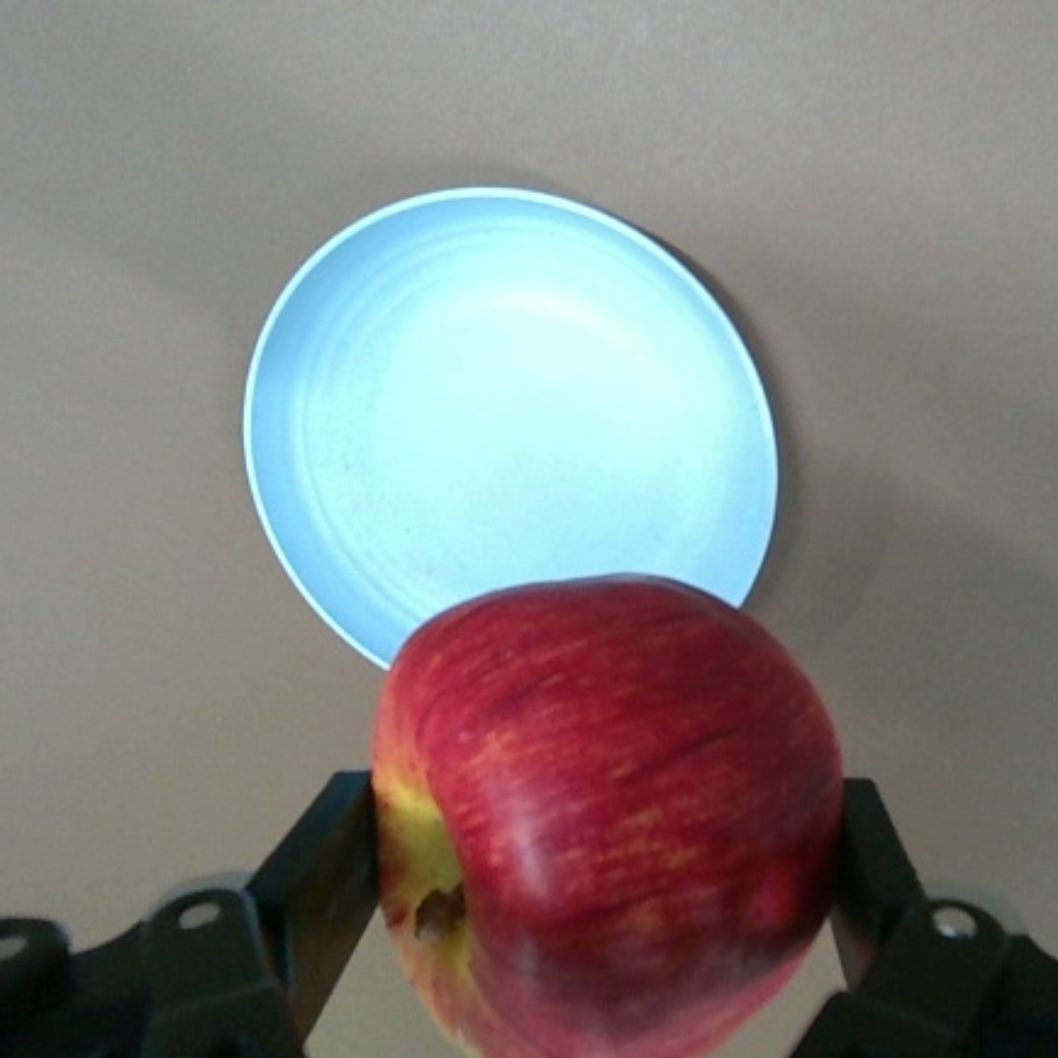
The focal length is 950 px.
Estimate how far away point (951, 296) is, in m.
0.329
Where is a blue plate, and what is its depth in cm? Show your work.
Position in the image: (500, 396)
Endpoints: (248, 456), (755, 369)
Size in pixels = sqrt((755 - 248)^2 + (456 - 369)^2) = 514 px
Physical size: about 19.6 cm
Depth = focal length * physical size / size in pixels = 950 * 19.6 / 514 = 36.2 cm
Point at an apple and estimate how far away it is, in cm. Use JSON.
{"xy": [610, 759], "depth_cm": 11.5}
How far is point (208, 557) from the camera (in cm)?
40.5
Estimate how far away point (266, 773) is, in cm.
43.8
